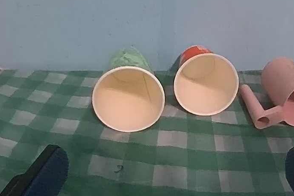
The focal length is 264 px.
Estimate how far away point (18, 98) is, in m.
0.357
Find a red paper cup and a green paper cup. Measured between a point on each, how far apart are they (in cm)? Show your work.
Red paper cup: pixel (205, 87), depth ≈ 40.5 cm
Green paper cup: pixel (128, 98), depth ≈ 35.9 cm
Difference across the image ≈ 11.3 cm
Depth difference = 40.5 - 35.9 = 4.6 cm
Straight-line distance = √(difference across the image² + depth difference²) = √(11.3² + 4.6²) = 12.2 cm
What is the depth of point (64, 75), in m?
0.434
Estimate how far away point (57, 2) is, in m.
0.403
